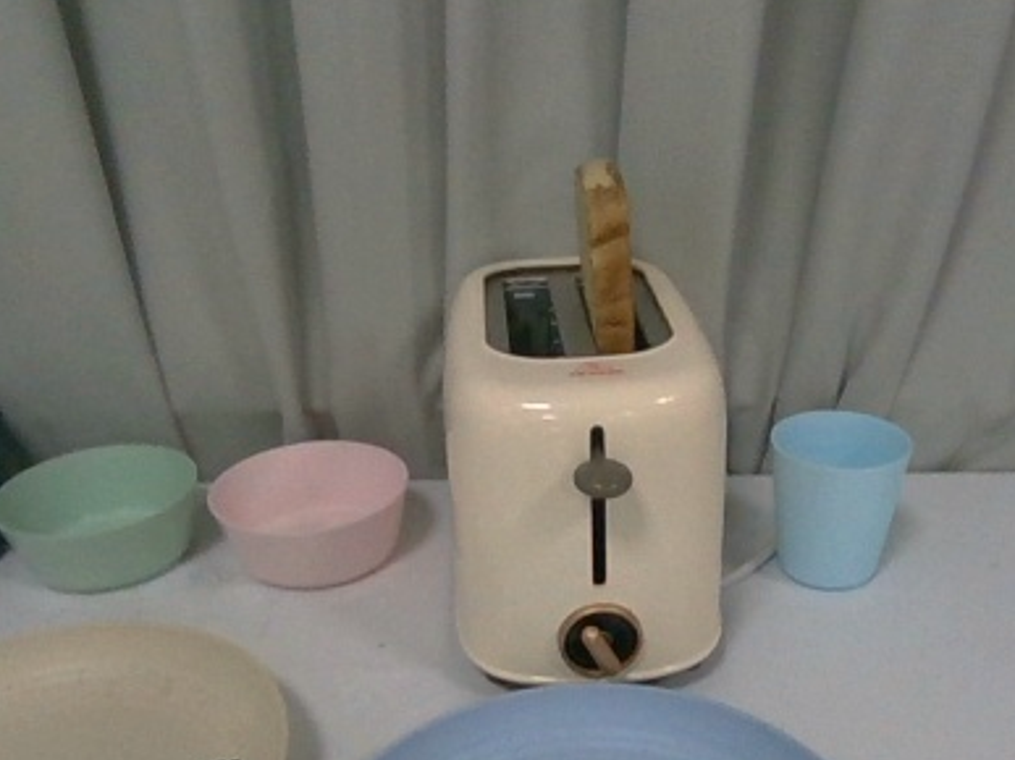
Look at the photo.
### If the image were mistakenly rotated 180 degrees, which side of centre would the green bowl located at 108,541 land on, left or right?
Right

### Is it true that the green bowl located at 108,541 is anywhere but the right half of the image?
Yes

